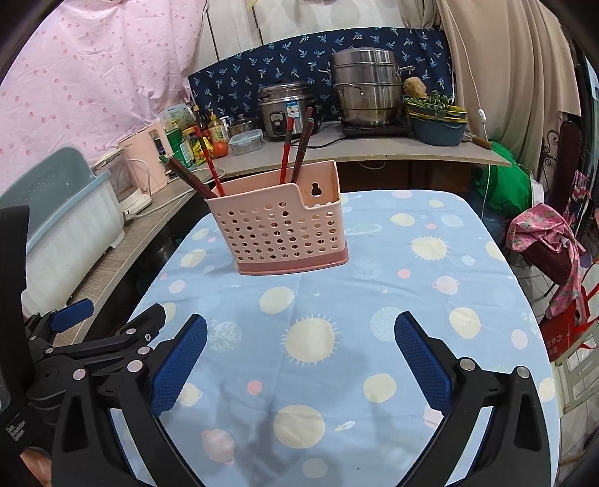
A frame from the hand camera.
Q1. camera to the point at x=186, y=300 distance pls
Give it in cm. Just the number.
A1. 36

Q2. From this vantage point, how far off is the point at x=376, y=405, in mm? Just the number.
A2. 191

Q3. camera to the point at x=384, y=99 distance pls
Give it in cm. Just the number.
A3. 69

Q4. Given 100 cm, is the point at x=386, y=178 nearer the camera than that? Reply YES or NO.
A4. YES

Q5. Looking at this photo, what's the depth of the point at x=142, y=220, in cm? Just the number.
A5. 53

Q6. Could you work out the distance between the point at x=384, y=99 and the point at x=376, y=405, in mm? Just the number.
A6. 906

